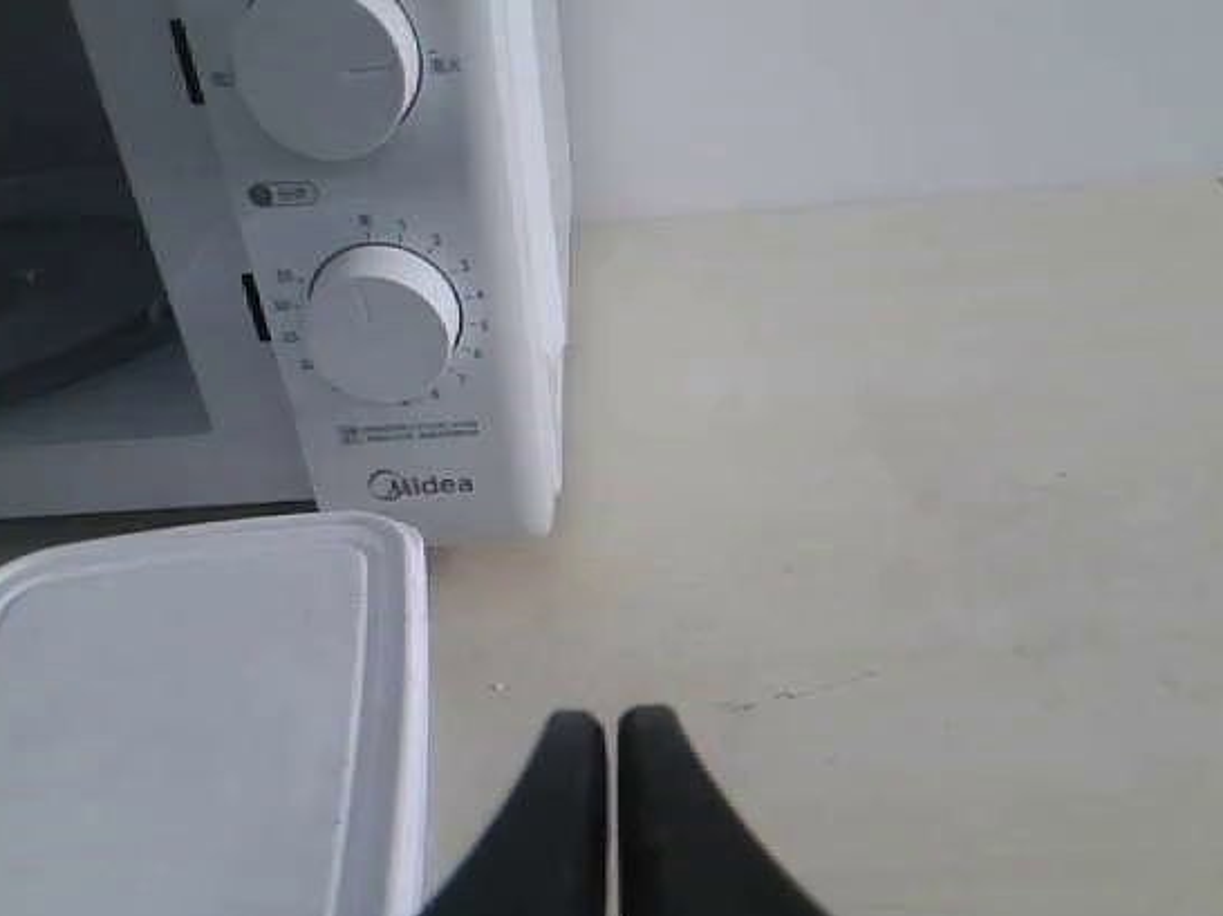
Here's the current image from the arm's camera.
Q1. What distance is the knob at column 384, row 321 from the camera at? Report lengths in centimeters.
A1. 32.5 cm.

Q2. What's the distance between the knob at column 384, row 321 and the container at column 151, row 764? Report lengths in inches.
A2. 5.4 in.

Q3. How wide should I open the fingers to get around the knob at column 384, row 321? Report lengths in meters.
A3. 0.045 m.

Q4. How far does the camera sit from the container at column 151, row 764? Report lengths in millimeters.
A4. 272 mm.

